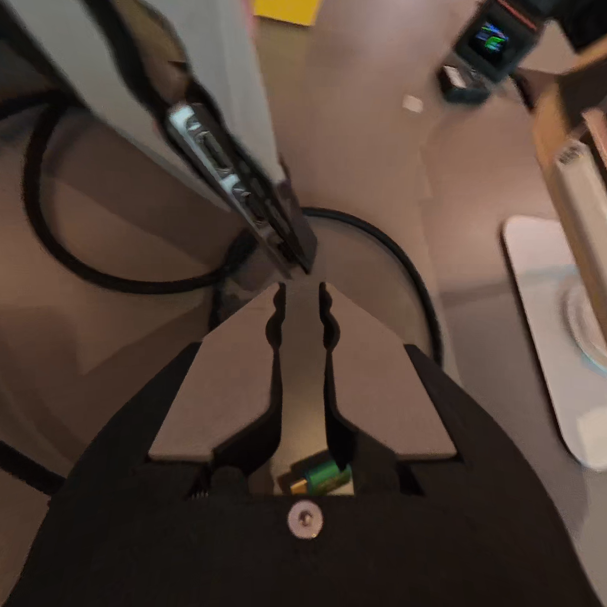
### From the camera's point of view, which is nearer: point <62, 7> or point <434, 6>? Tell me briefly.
Checking point <62, 7> against point <434, 6>, the one with less depth is point <62, 7>.

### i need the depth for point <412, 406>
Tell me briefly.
Looking through the camera, point <412, 406> is about 7.3 centimeters away.

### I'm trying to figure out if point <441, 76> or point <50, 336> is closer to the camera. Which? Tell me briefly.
Comparing point <441, 76> with point <50, 336>, the nearer to the camera is point <50, 336>.

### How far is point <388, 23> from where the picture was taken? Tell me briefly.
The camera sees point <388, 23> at a depth of 34.7 centimeters.

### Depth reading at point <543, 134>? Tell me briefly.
From the viewpoint of this photo, point <543, 134> is 21.3 centimeters away.

